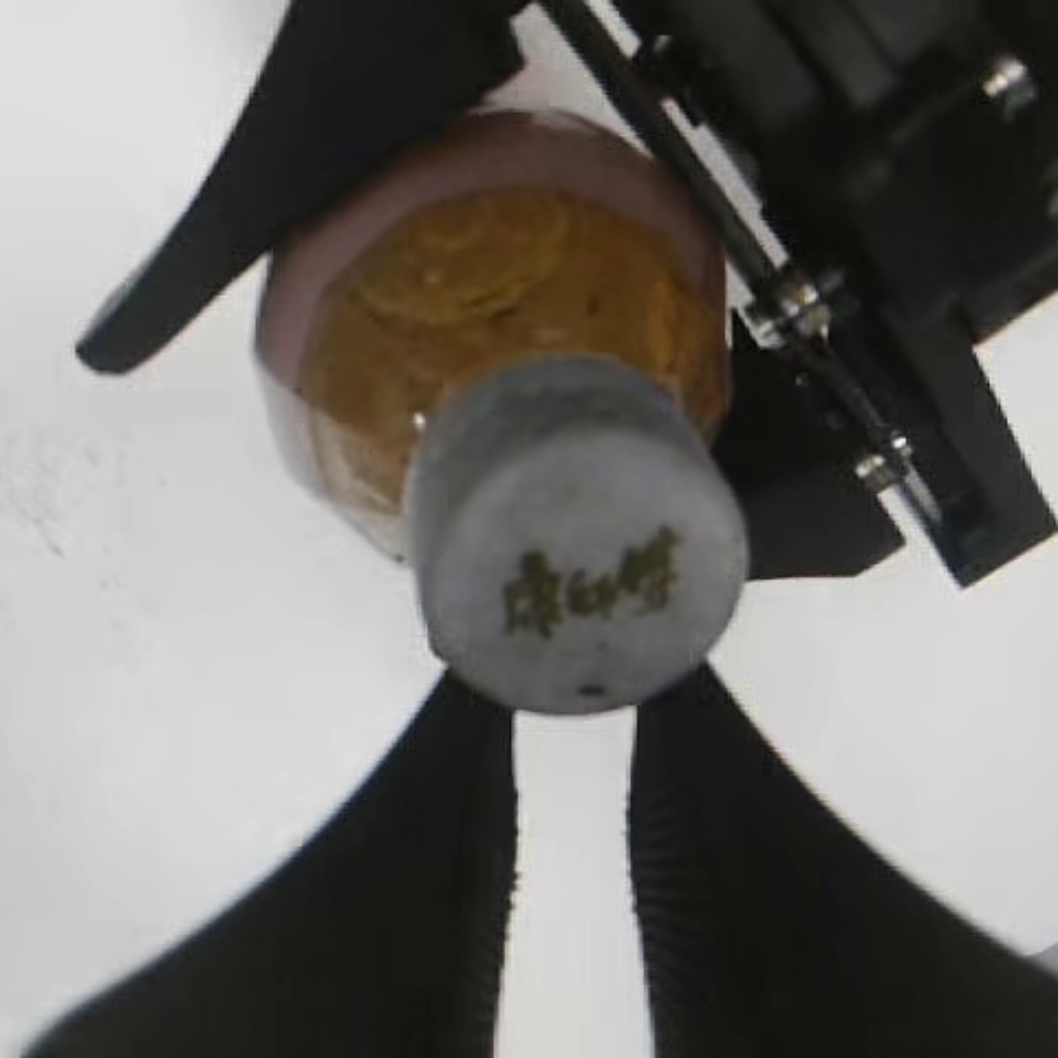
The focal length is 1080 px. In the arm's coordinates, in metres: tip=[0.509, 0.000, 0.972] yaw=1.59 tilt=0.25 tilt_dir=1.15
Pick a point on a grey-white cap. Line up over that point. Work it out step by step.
Grey-white cap: at (576, 563)
Where the gripper would land: (398, 213)
Gap right in the picture: about -0.005 m (as if seen from straight overhead; perspective puts the point's pixel right of the landing spot)
Gap up in the picture: about 0.033 m (as if seen from straight overhead; perspective puts the point's pixel below the landing spot)
Picture right, in the arm's axes = (cos(yaw), sin(yaw)) = (cos(1.59), sin(1.59)) = (-0.019, 1.000)
Picture up, in the arm's axes = (-sin(yaw), cos(yaw)) = (-1.000, -0.019)
Move = gap right * picture right + gap up * picture up = -0.005 * (-0.019, 1.000) + 0.033 * (-1.000, -0.019) = (-0.033, -0.006) m
Goal = tip + move = (0.509, 0.000) + (-0.033, -0.006) = (0.476, -0.006) m
Length of the move = sqrt((-0.033)^2 + (-0.006)^2) = 0.034 m
Lined up already (within 0.02 m)? 0.034 >= 0.02, so no
